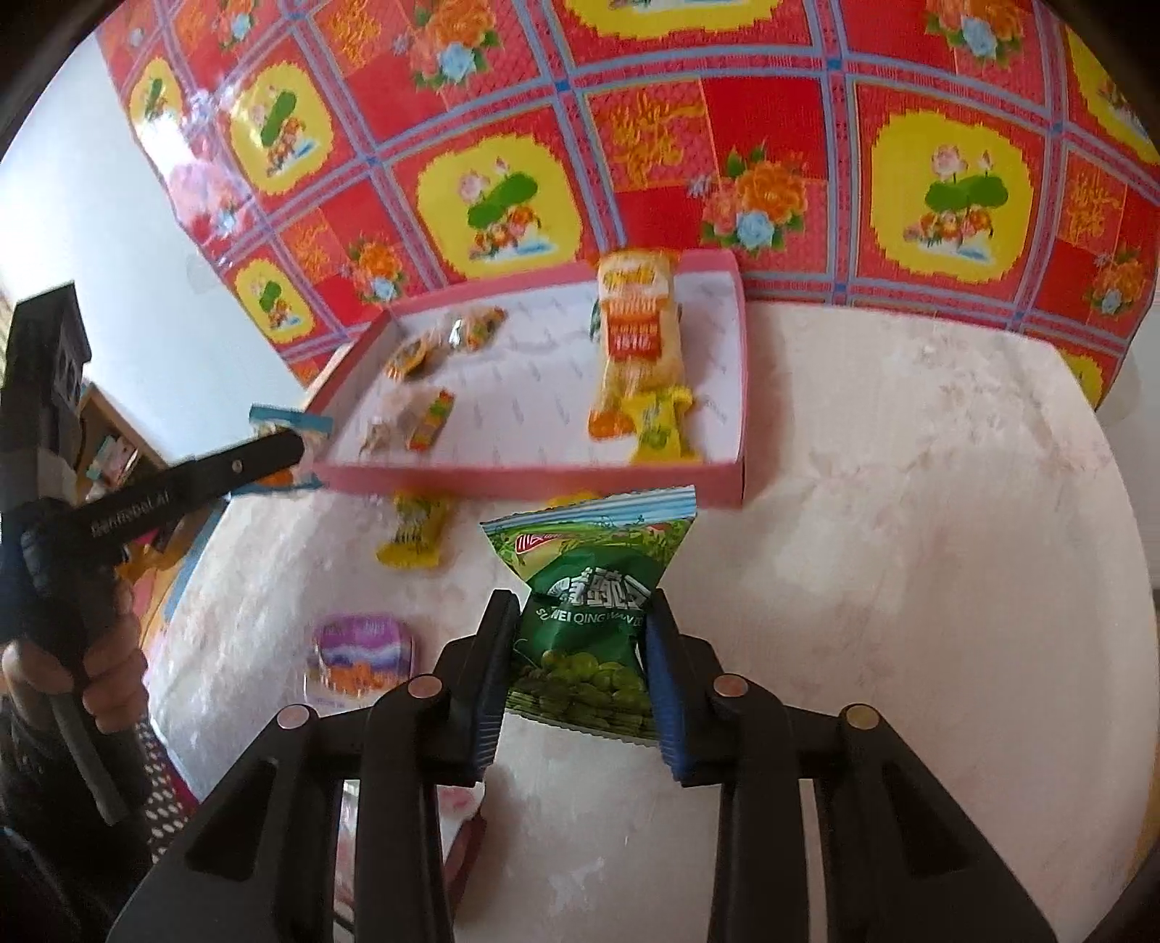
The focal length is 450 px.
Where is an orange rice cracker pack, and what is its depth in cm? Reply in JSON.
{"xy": [634, 279], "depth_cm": 20.4}
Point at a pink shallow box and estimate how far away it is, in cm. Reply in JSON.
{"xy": [513, 437], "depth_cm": 23.4}
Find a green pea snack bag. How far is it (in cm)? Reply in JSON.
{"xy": [594, 561], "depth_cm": 11.2}
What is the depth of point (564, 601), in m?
0.108
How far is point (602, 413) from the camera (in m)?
0.211
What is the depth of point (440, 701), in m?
0.072
